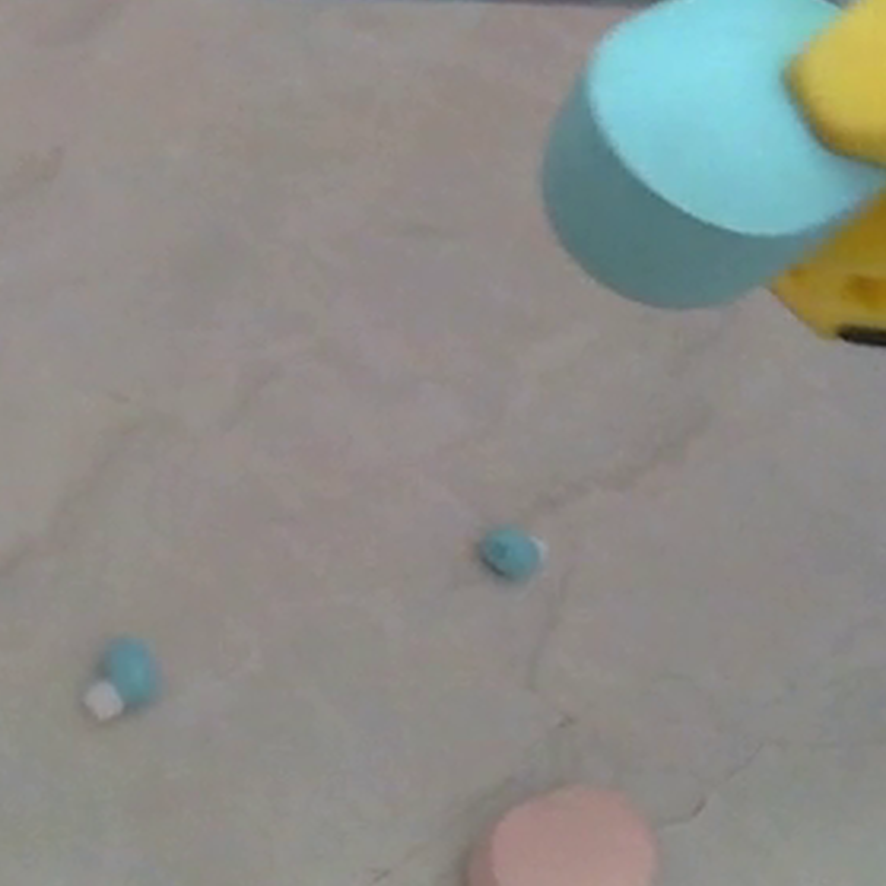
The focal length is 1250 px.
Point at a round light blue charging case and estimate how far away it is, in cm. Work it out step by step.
Position in the image: (693, 185)
Edge pixels: (659, 3), (747, 291)
Size in pixels = √((747 − 659)² + (291 − 3)²) = 301 px
Real size ≈ 4.3 cm
Depth = focal length × real size / size in pixels = 1250 × 4.3 / 301 = 17.9 cm
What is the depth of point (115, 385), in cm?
46.7
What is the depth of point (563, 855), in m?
0.378
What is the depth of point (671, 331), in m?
0.608
